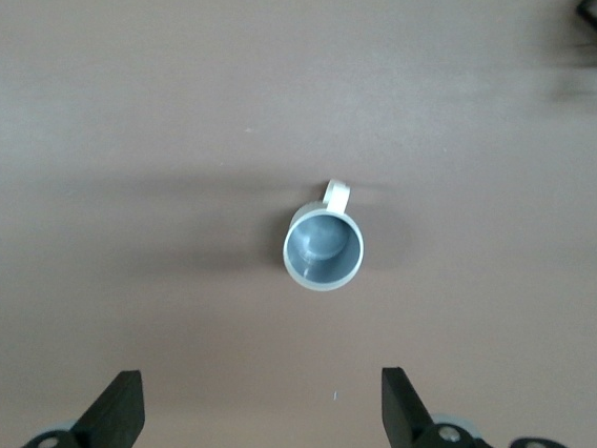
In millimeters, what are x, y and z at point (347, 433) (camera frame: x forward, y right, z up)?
(573, 69, -297)

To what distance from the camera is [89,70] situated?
483 millimetres

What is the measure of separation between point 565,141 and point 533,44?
119mm

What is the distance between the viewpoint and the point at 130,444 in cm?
13.4

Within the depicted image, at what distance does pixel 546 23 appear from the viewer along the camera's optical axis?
0.459 m

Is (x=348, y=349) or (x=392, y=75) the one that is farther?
(x=348, y=349)

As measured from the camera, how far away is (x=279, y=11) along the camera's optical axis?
46.4 cm

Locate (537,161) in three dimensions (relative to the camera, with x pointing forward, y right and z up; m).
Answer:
(0.490, 0.286, 0.075)

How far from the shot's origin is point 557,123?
1.577 ft

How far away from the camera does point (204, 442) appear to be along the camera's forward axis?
1.911 feet

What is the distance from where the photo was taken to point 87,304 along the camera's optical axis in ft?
1.787

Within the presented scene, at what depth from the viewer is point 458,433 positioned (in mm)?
103

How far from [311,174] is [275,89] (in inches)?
4.26

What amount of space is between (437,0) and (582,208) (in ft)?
0.997

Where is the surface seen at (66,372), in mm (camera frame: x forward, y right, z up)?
(567, -330, -212)

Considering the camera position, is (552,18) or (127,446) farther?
(552,18)

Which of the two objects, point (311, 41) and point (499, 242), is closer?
point (311, 41)

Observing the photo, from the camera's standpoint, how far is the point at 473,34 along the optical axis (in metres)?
0.463

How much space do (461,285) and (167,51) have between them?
18.28 inches

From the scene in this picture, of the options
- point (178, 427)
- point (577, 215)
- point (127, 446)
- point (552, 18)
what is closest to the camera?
point (127, 446)

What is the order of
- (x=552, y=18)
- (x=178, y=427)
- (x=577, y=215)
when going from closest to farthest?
1. (x=552, y=18)
2. (x=577, y=215)
3. (x=178, y=427)

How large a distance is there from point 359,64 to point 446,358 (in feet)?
1.288

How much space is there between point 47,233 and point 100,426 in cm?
49.7
